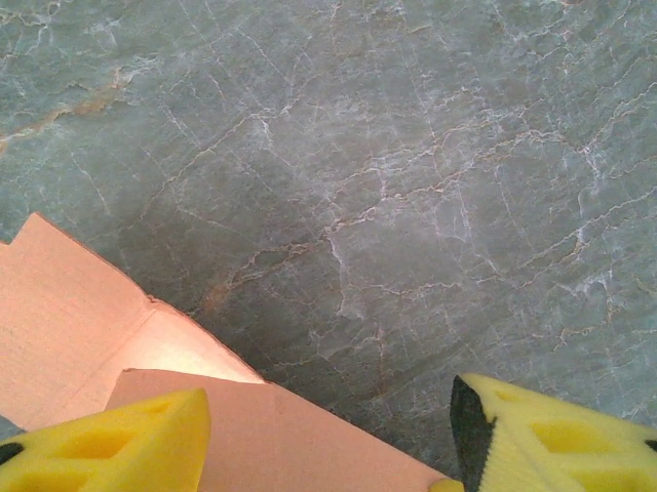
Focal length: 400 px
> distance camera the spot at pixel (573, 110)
20.9 centimeters
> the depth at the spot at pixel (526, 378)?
22.9 centimeters
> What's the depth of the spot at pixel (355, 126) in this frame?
19.2 centimeters
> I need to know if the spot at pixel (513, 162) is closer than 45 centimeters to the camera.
Yep
